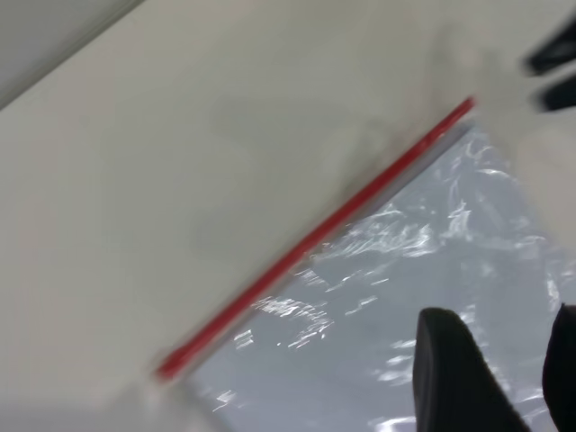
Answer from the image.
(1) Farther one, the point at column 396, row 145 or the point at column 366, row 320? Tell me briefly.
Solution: The point at column 396, row 145 is the farther one.
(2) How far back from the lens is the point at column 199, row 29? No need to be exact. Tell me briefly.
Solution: 406mm, roughly.
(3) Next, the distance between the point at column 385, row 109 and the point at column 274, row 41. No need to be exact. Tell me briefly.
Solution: Somewhere around 106mm.
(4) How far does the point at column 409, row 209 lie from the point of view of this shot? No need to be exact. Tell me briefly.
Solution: Maybe 431mm.
